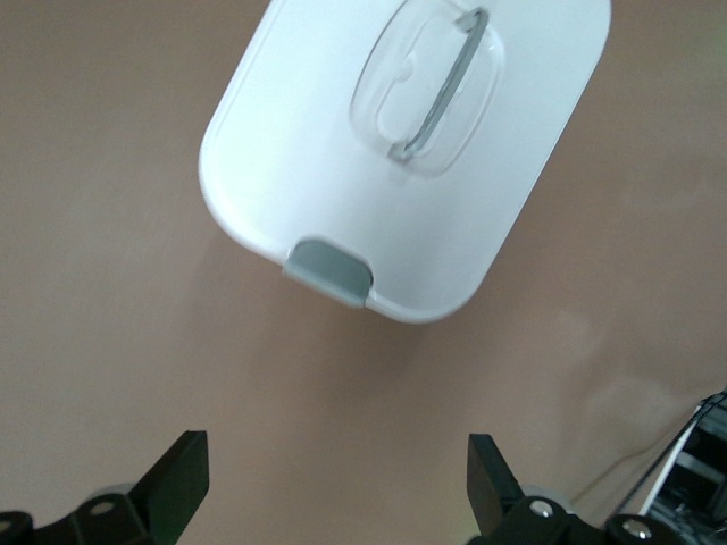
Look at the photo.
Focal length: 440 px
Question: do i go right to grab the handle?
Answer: yes

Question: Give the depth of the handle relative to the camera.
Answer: 0.333m

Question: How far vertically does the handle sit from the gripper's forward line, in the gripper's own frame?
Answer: 0.240m up

